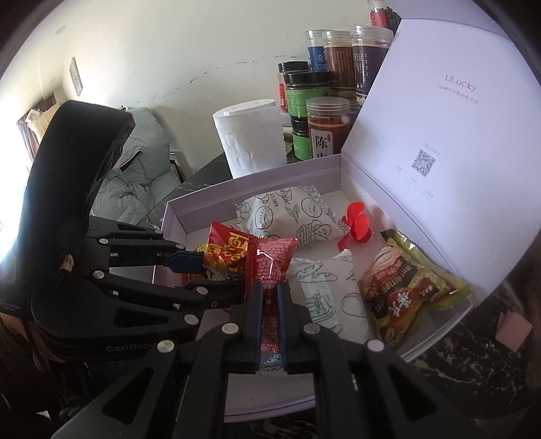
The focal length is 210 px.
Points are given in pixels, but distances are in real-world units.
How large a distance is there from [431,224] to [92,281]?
0.740ft

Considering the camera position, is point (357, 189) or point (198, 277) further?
point (357, 189)

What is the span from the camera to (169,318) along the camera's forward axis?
83 mm

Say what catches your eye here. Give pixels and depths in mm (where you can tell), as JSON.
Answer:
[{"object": "pink paper slip", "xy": [514, 329]}, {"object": "red printed snack packet", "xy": [270, 270], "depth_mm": 132}, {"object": "red plastic propeller", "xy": [356, 227], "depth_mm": 186}, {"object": "open pale lilac box", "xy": [256, 184], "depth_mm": 239}, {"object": "brown-and-gold packet", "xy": [405, 294], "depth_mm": 110}, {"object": "red-and-gold snack packet", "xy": [224, 258], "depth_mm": 146}]

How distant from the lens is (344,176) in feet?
0.80

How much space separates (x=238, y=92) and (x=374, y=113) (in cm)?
41.1

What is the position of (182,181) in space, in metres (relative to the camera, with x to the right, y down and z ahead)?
(-0.401, -0.246, 0.892)

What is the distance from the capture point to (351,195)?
244 mm

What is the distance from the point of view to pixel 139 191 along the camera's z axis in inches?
26.69

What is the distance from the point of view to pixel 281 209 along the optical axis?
0.20 metres

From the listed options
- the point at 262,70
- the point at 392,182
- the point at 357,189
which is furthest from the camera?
the point at 262,70

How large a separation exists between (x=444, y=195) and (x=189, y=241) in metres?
0.28

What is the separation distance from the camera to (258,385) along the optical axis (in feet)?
0.43

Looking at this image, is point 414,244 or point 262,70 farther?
point 262,70

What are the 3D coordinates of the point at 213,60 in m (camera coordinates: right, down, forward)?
(-0.148, -0.468, 0.403)

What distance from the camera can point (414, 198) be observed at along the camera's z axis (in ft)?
0.47

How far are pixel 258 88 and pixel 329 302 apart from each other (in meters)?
0.50

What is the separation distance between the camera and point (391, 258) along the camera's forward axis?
147mm
